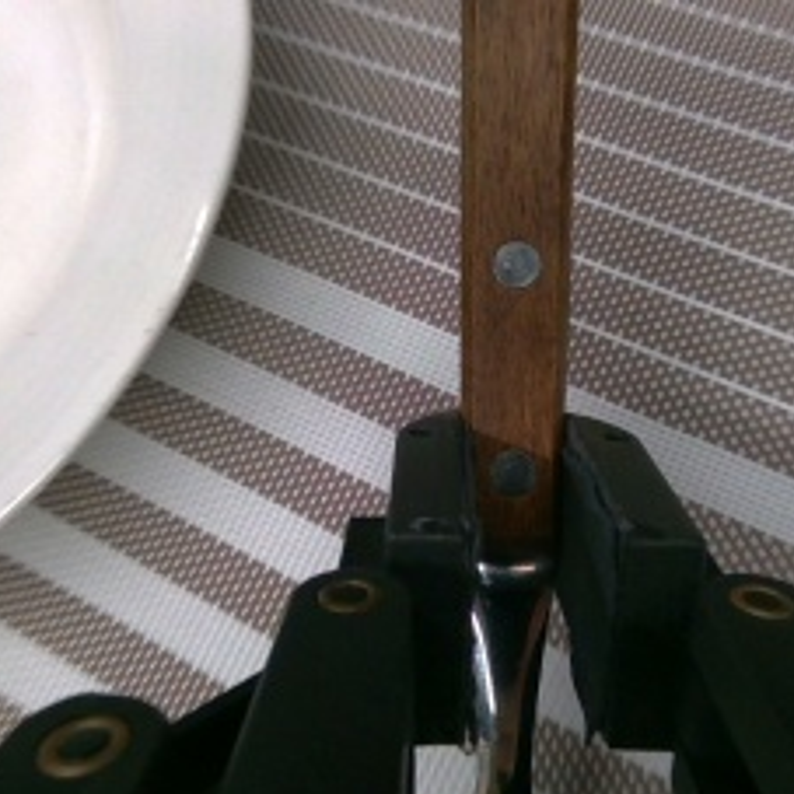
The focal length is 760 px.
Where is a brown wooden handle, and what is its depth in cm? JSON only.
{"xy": [515, 131], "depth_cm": 8.0}
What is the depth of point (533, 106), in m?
0.080
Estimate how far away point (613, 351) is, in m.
0.148
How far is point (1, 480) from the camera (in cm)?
12.1
